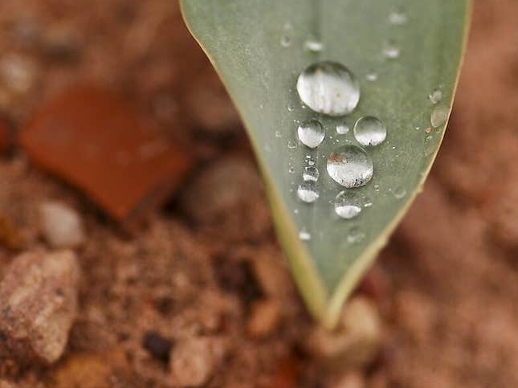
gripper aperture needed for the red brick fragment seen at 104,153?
1.5 cm
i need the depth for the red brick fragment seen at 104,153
19.9 cm
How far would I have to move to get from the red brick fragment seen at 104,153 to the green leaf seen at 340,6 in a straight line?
4.4 cm
